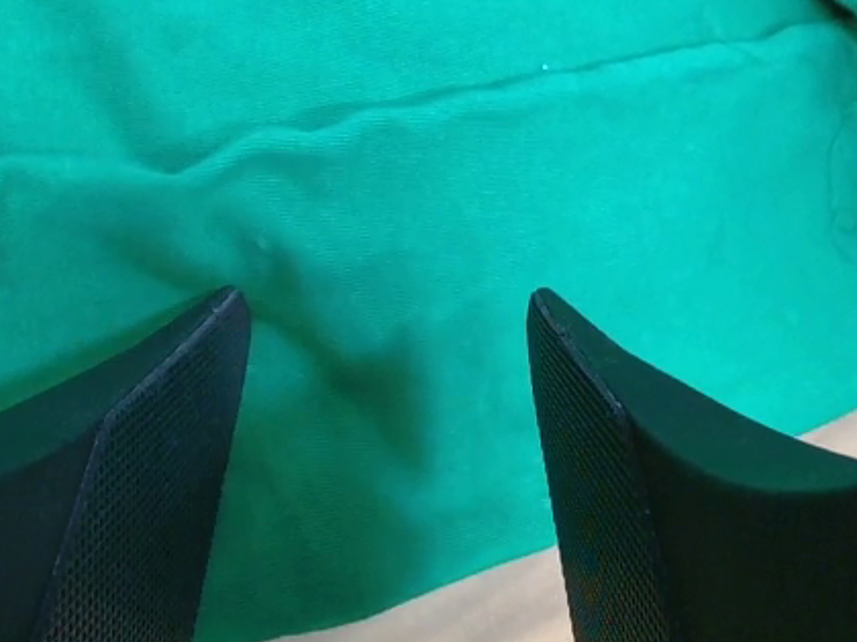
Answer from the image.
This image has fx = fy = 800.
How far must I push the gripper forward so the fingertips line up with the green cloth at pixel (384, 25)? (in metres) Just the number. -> 0.054
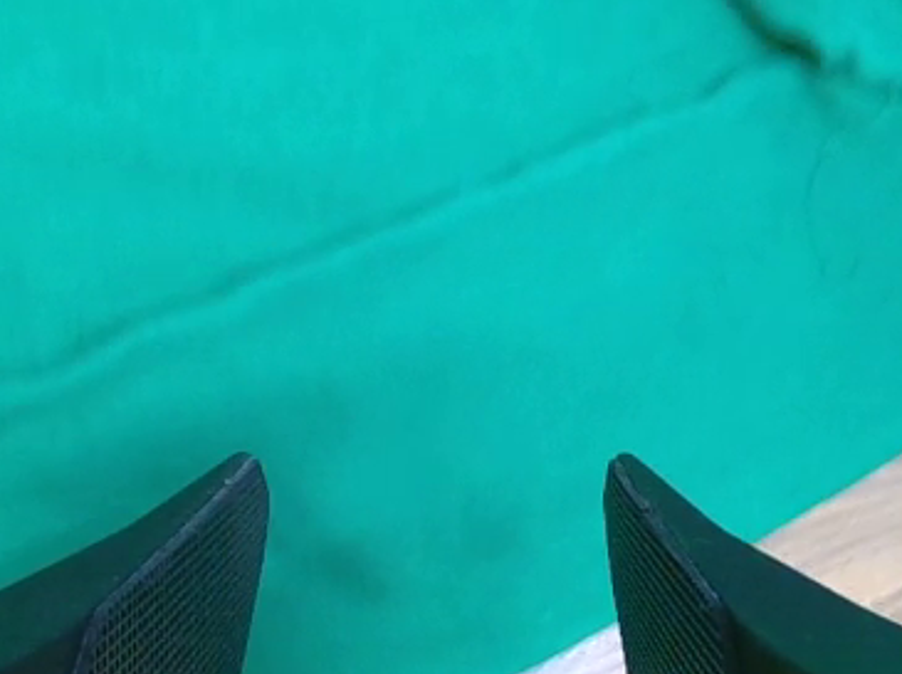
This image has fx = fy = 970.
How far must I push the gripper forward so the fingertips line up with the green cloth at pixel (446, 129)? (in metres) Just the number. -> 0.101
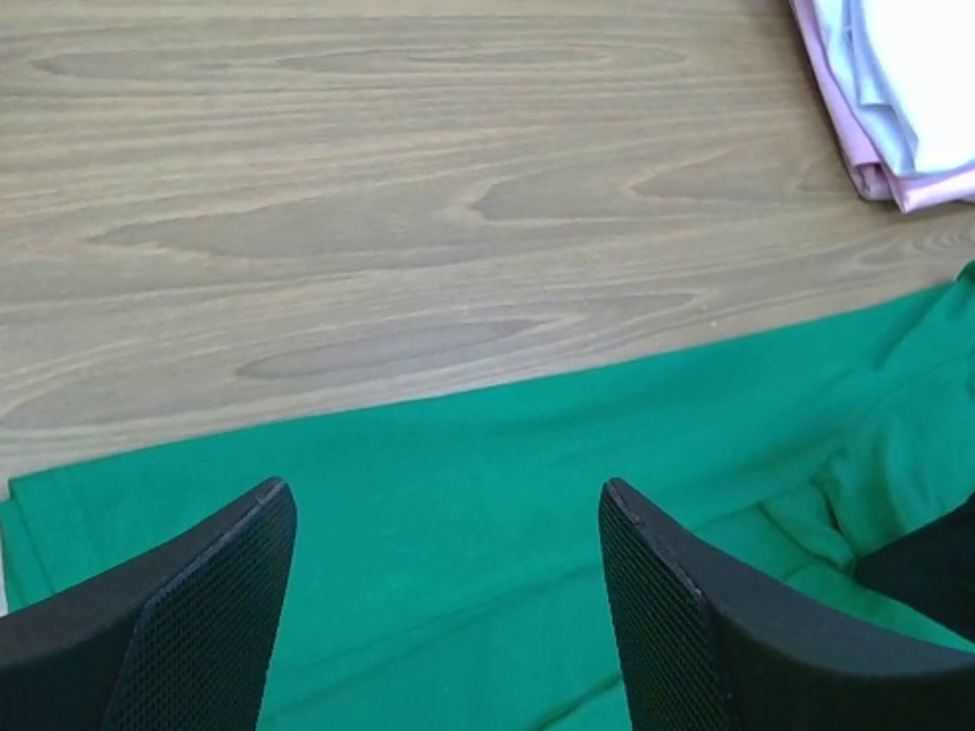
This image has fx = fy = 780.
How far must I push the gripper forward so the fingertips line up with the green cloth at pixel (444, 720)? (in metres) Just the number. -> 0.024
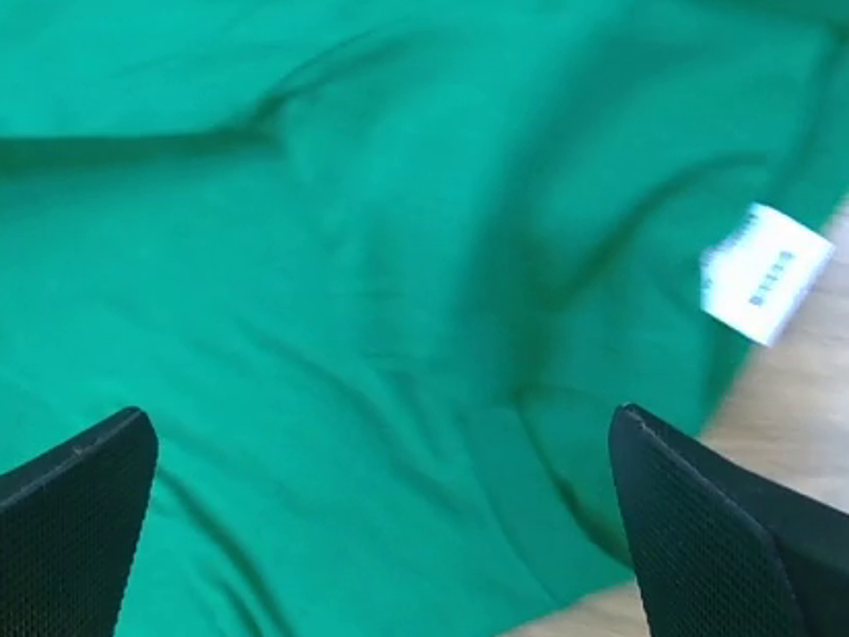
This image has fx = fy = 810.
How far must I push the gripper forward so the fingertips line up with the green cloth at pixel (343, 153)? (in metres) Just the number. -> 0.111
